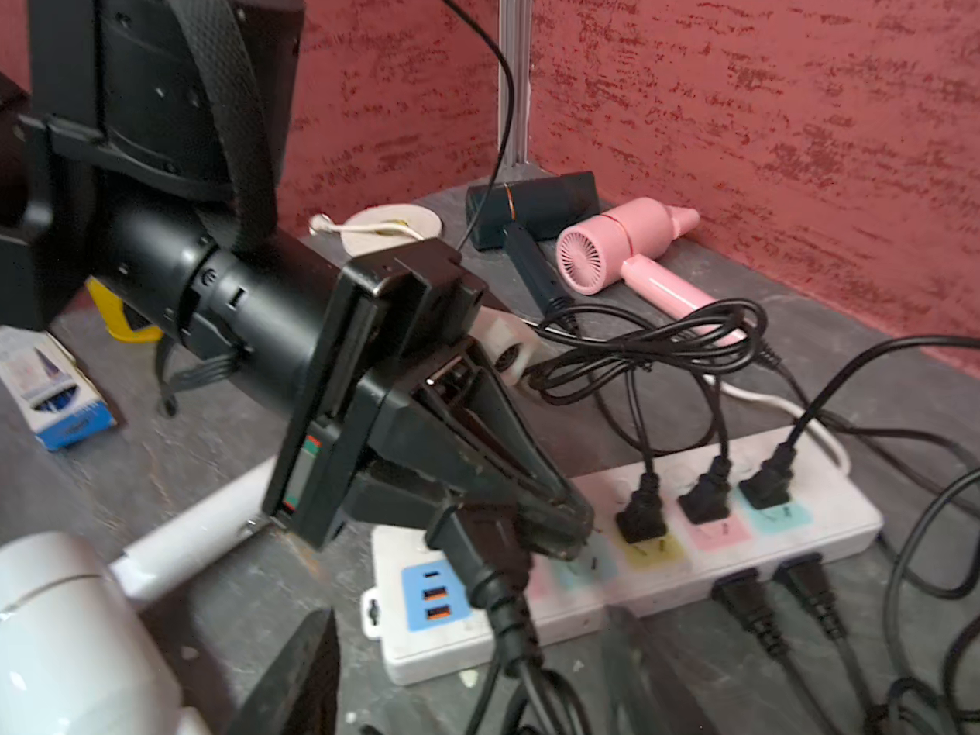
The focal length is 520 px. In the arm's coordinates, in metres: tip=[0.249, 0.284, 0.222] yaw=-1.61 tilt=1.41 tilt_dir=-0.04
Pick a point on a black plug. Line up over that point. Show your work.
Black plug: pixel (476, 546)
Spot straight below the gripper: below the picture
Gap right in the picture: about 0.000 m
Gap up in the picture: about 0.039 m
Picture right, in the arm's axes = (cos(yaw), sin(yaw)) = (cos(-1.61), sin(-1.61)) = (-0.039, -0.999)
Picture up, in the arm's axes = (-sin(yaw), cos(yaw)) = (0.999, -0.039)
Move = gap right * picture right + gap up * picture up = 0.000 * (-0.039, -0.999) + 0.039 * (0.999, -0.039) = (0.039, -0.002) m
New position = tip + move = (0.249, 0.284) + (0.039, -0.002) = (0.288, 0.282) m
Distance to move = sqrt(0.039^2 + (-0.002)^2) = 0.039 m
Already lined up (within 0.02 m)? 0.039 >= 0.02, so no
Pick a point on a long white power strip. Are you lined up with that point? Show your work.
Long white power strip: pixel (854, 518)
Spot straight below the gripper: below the picture
Gap right in the picture: about 0.223 m
Gap up in the picture: about 0.151 m
Picture right, in the arm's axes = (cos(yaw), sin(yaw)) = (cos(-1.61), sin(-1.61)) = (-0.039, -0.999)
Picture up, in the arm's axes = (-sin(yaw), cos(yaw)) = (0.999, -0.039)
Move = gap right * picture right + gap up * picture up = 0.223 * (-0.039, -0.999) + 0.151 * (0.999, -0.039) = (0.142, -0.229) m
New position = tip + move = (0.249, 0.284) + (0.142, -0.229) = (0.391, 0.055) m
Distance to move = sqrt(0.142^2 + (-0.229)^2) = 0.269 m
Lined up (within 0.02 m)? 0.269 >= 0.02, so no
